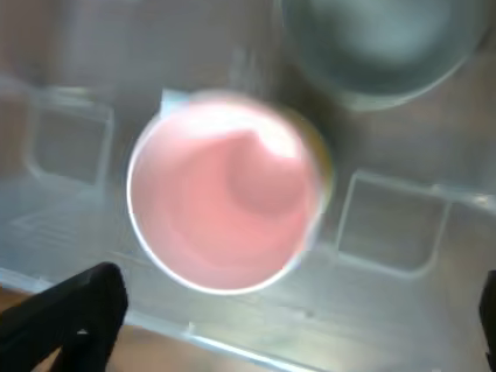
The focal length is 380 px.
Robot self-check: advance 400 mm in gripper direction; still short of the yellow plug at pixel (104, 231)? not in view
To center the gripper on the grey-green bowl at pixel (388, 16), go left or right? right
